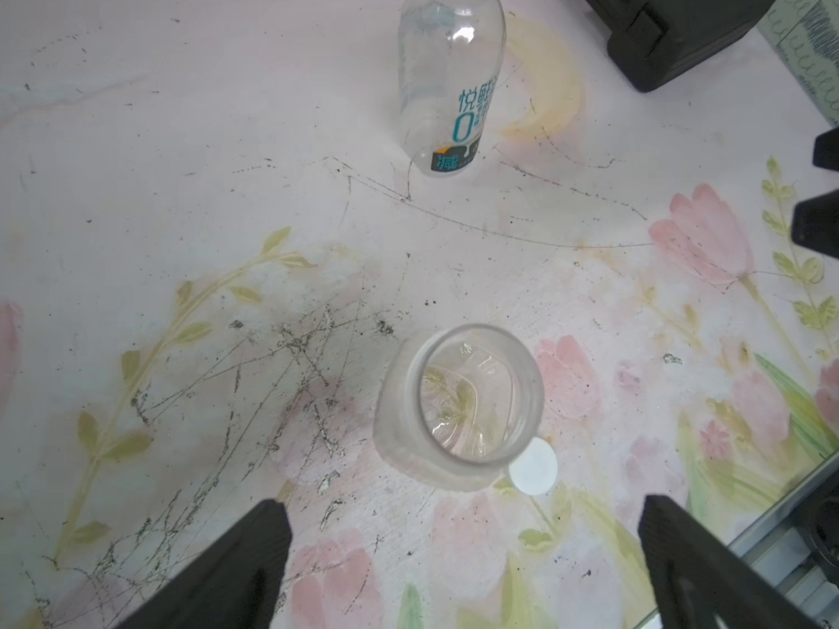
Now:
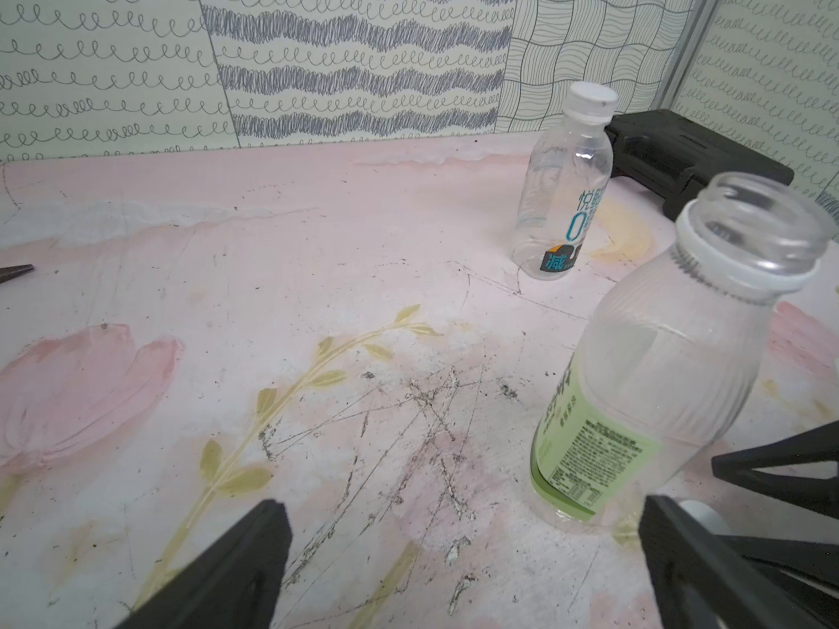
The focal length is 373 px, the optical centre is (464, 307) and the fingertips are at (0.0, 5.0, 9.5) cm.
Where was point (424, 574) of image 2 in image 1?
[299, 504]
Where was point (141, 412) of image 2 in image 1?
[0, 392]
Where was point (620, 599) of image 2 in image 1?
[459, 502]
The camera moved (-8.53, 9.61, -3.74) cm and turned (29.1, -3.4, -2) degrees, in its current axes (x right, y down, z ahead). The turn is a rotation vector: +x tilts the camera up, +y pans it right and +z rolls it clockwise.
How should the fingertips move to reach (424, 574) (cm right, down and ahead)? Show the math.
Same point in image 1: (299, 504)
Lens distortion: small
With the camera's turn undone = (299, 504) rotated by (-29.1, 3.4, 2) degrees = (222, 851)
Shift in y = 851 − 574 = 277 px
Pixels from centre = 851 − 307 = 544 px
Depth = (focal length × move down − pixels from centre × move ahead) ÷ shift = (373 × 9.61 − 544 × (-3.74)) ÷ 277 = (3584.53 − (-2034.56)) ÷ 277 = 5619.09 ÷ 277 = 20.3 cm
Right of the camera ≈ -2.2 cm
Down from the camera ≈ 13.7 cm
From the fingertips = (right, down, depth) − fingertips = (-2.2, 13.7, 20.3) − (0.0, 5.0, 9.5) = (-2.2, 8.7, 10.8) cm
Would closing now pinch that exact spot? no
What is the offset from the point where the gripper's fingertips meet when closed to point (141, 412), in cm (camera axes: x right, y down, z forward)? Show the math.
Same point in image 1: (0, 392)
Lens distortion: small
With the camera's turn undone = (0, 392) rotated by (-29.1, 3.4, 2) degrees = (-69, 600)
Shift in x = -69 − 141 = -210 px
Pixels from centre = -69 − 464 = -533 px
Depth = (focal length × move right − pixels from centre × move ahead) ÷ shift = (373 × (-8.53) − (-533) × (-3.74)) ÷ (-210) = (-3181.69 − 1993.42) ÷ (-210) = -5175.11 ÷ (-210) = 24.6 cm
Right of the camera ≈ -21.3 cm
Down from the camera ≈ 6.6 cm
From the fingertips = (right, down, depth) − fingertips = (-21.3, 6.6, 24.6) − (0.0, 5.0, 9.5) = (-21.3, 1.6, 15.1) cm
Would closing now pinch that exact spot? no
